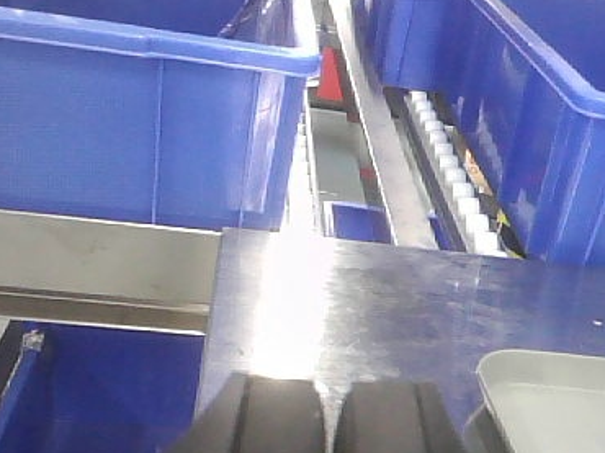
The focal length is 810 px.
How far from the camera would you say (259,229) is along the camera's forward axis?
63.8 cm

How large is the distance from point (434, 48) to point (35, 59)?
22.95 inches

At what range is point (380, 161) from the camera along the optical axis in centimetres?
79.1

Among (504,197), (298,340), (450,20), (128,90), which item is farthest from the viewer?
(450,20)

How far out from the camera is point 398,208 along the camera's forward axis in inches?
27.67

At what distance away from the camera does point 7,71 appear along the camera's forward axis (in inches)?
22.32

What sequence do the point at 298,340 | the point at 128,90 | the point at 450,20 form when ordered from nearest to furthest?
1. the point at 298,340
2. the point at 128,90
3. the point at 450,20

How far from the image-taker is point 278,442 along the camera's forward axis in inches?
3.99

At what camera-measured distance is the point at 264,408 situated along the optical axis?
0.11 m

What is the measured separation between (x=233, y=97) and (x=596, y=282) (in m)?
0.30

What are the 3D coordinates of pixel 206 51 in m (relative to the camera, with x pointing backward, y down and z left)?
(-0.556, -0.119, 0.065)

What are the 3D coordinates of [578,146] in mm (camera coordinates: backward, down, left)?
(-613, -60, -208)

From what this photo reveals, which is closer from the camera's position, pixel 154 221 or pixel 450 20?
pixel 154 221

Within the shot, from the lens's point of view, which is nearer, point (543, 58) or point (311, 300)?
point (311, 300)

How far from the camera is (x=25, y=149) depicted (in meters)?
0.60

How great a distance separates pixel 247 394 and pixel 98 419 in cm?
112.5

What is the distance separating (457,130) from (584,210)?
32.9cm

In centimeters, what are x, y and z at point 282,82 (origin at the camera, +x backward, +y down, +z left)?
(-58.0, -10.2, 1.4)

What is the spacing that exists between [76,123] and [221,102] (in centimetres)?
10.5

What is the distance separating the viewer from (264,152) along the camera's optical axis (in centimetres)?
61.1

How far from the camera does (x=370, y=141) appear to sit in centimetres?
83.0

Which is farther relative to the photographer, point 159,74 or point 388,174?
point 388,174

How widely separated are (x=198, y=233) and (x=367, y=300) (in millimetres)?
158
